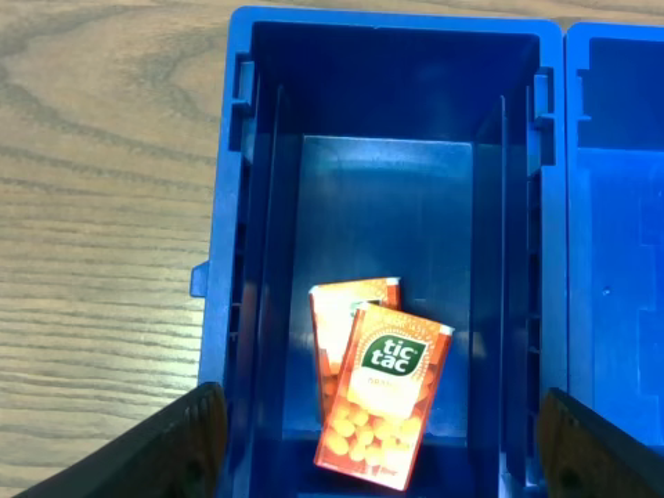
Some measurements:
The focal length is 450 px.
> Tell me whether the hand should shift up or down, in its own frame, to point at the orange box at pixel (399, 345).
Move down.
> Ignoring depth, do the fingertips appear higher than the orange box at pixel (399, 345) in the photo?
No.
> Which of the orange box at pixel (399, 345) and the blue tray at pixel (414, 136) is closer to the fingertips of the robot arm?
The answer is the orange box.
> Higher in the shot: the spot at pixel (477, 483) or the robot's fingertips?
In the shot, the robot's fingertips appear higher than the spot at pixel (477, 483).
